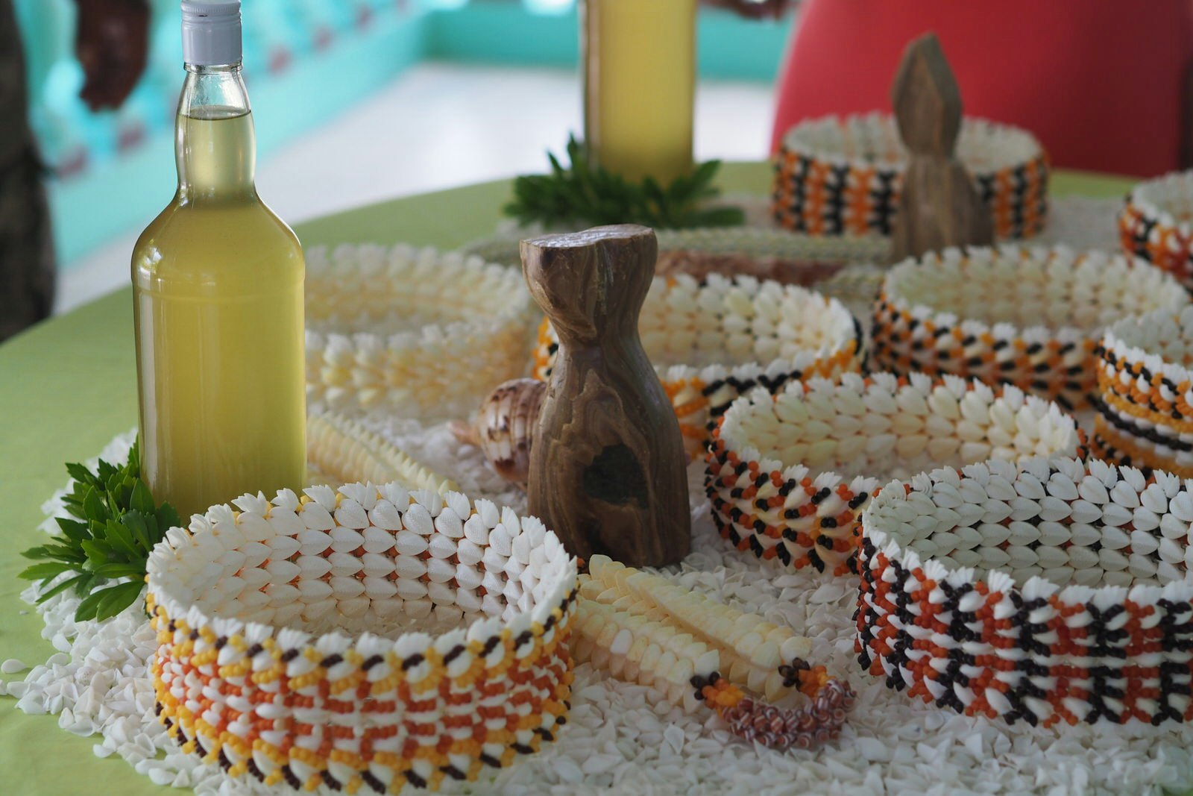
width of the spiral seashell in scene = 2.1 inches
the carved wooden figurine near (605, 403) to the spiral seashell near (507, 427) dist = 4.4 inches
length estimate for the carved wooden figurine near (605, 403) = 6.7 inches
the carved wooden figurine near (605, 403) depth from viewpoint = 41.8 inches
